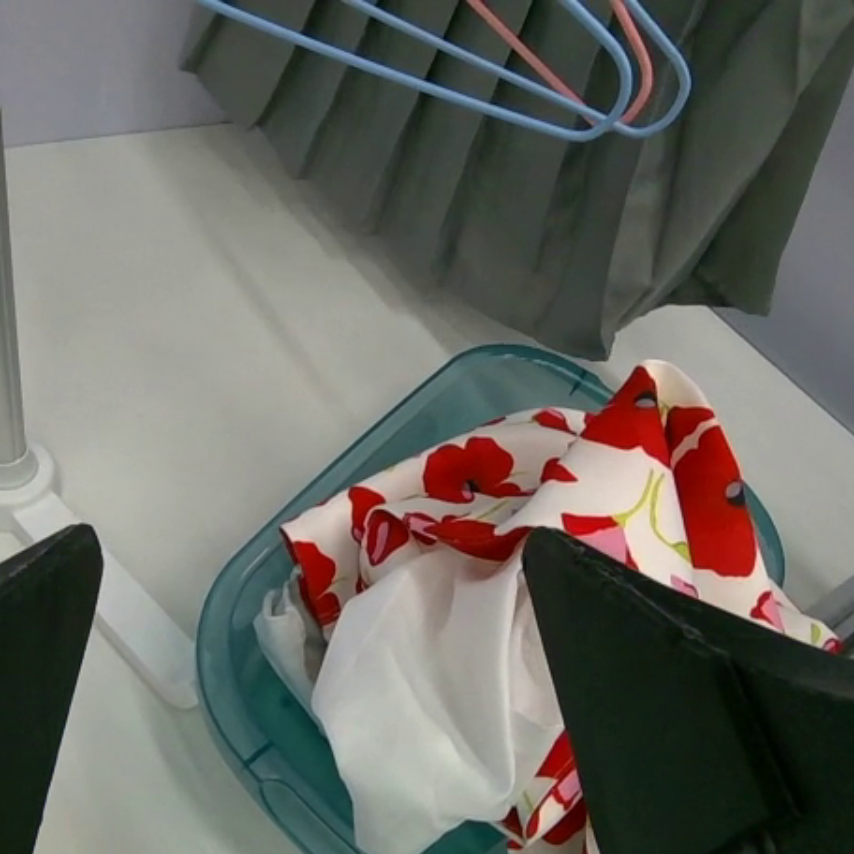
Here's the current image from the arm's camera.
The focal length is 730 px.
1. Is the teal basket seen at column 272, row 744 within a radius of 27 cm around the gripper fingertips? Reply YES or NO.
YES
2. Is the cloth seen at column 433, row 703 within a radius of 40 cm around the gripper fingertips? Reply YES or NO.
YES
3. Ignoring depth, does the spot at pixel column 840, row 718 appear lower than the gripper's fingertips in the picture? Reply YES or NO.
YES
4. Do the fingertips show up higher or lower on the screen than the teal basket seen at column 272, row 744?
higher
